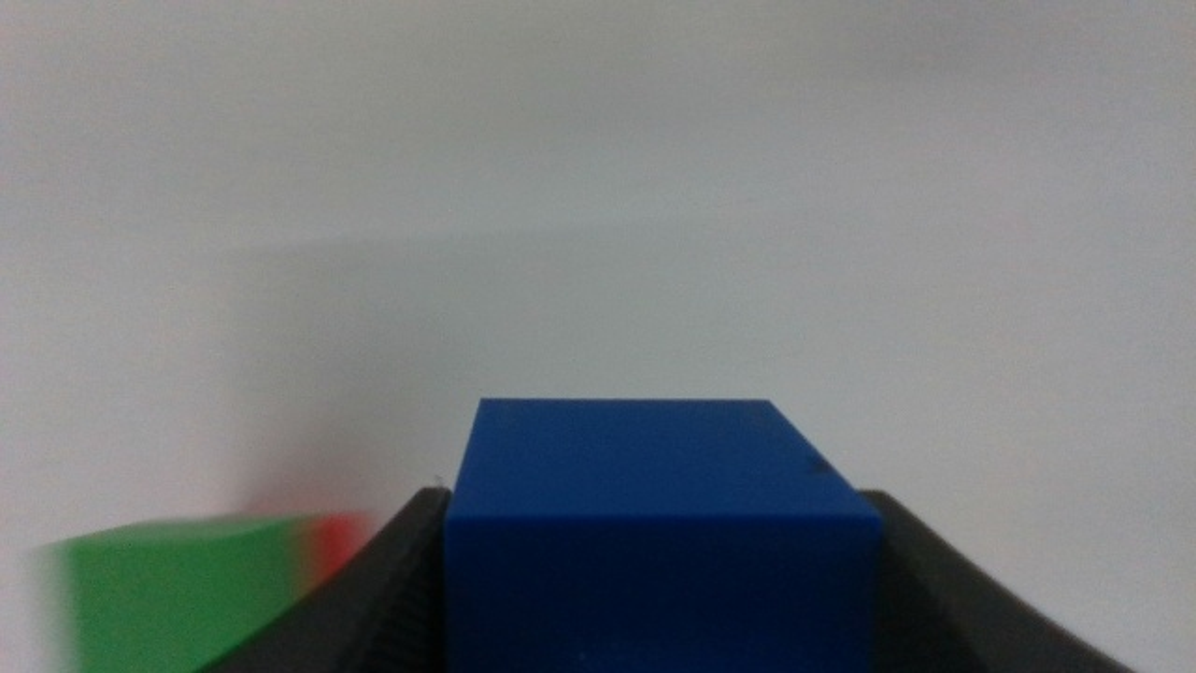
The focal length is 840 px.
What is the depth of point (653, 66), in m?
0.339
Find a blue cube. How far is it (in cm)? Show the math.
Pixel: (662, 535)
Edge pixels: (445, 536), (881, 536)
Size in the image = 881 - 445 = 436 px
True size ≈ 5.2 cm
Distance = focal length * true size / size in the image = 840 * 5.2 / 436 = 10.0 cm
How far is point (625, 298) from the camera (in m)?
0.326
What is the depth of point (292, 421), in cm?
31.5
